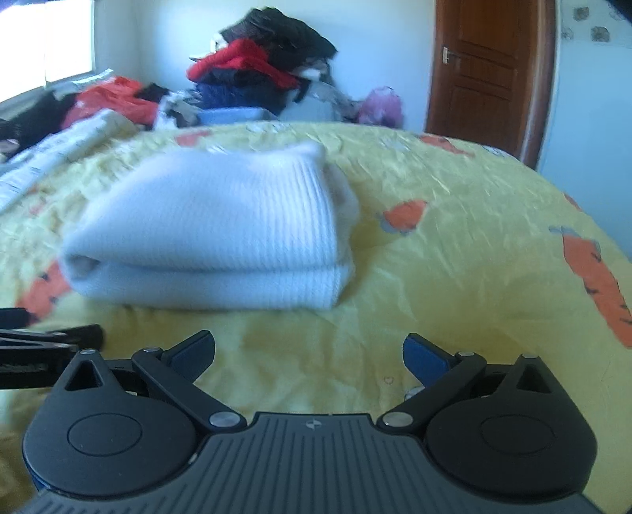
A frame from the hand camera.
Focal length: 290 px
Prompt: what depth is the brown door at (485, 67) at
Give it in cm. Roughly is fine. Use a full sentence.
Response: From the viewpoint of this photo, the brown door at (485, 67) is 155 cm away.

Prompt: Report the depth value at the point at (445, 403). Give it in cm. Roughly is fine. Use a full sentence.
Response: In camera coordinates, the point at (445, 403) has a depth of 6 cm.

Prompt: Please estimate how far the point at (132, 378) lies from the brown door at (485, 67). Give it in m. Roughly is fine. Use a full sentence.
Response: The actual distance between the point at (132, 378) and the brown door at (485, 67) is close to 2.50 m.

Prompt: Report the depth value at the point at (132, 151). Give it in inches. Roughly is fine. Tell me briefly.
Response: The point at (132, 151) sits 20 in from the camera.

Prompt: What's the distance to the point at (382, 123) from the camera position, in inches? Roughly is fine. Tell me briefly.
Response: The depth of the point at (382, 123) is 71 in.

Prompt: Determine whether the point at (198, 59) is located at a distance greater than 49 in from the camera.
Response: Yes

